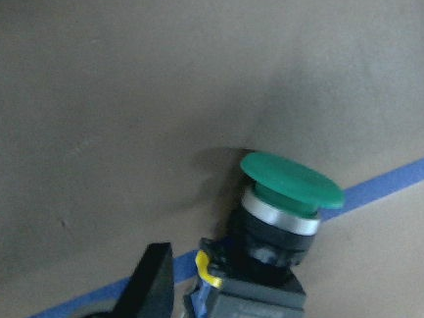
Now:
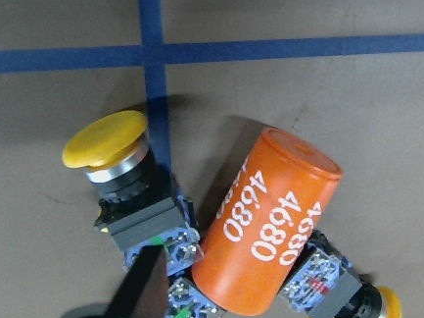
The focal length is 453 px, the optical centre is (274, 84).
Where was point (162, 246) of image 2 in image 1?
on the gripper
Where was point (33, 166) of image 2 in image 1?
out of view
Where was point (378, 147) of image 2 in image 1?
out of view
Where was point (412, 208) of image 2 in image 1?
out of view
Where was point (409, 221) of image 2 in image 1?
out of view
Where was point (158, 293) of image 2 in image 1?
on the gripper
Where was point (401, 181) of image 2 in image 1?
out of view
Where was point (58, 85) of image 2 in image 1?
out of view
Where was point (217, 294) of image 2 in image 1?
out of view
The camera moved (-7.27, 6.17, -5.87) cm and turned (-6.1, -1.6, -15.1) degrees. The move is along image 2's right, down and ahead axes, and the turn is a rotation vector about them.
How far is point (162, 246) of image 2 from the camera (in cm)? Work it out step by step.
Match in image 1: it moves with the camera, so can't triangulate
Depth by eye ≈ 14.0 cm
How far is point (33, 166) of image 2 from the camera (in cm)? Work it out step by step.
Match in image 1: out of view, so can't triangulate
Depth by eye ≈ 21.8 cm
